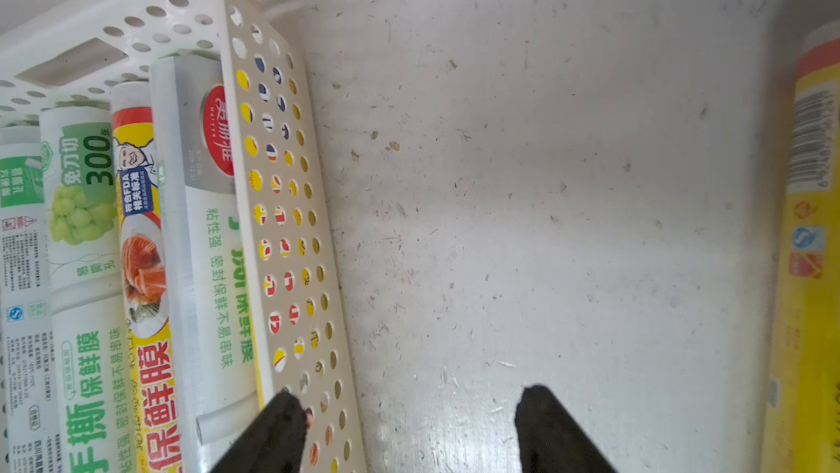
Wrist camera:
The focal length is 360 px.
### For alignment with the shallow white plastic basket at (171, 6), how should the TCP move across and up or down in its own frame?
left by 115 mm, up by 92 mm

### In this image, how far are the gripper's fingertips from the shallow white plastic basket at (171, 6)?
roughly 201 mm

